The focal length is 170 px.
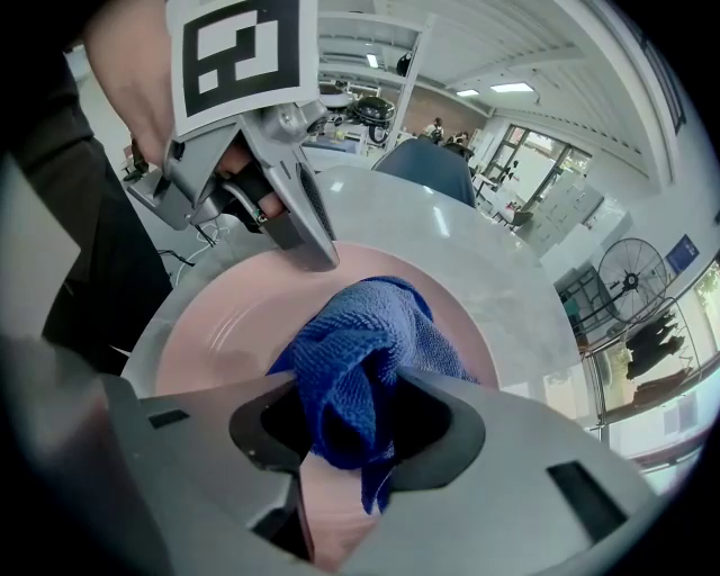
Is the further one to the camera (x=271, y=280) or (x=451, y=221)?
(x=451, y=221)

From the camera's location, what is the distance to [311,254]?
13.3 centimetres

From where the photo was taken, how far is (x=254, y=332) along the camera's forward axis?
12.2 centimetres

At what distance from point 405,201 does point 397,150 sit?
425 mm

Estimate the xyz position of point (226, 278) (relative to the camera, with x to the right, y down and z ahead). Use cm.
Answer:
(-10.4, -0.4, 11.4)

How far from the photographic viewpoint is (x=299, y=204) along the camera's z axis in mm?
112

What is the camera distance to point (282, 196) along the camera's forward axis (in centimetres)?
10.6

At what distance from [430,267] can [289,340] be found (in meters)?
0.19

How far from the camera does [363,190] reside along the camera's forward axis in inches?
12.40

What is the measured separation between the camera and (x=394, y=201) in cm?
30.9

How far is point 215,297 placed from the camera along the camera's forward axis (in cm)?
10.8

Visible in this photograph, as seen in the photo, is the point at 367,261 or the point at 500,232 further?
the point at 500,232

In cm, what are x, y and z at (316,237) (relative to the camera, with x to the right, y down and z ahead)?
(-3.1, -3.4, 12.1)

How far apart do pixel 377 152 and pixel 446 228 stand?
6.847 ft

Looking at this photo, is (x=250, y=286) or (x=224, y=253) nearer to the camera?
(x=250, y=286)

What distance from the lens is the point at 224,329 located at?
112mm

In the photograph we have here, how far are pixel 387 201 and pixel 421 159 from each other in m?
0.44
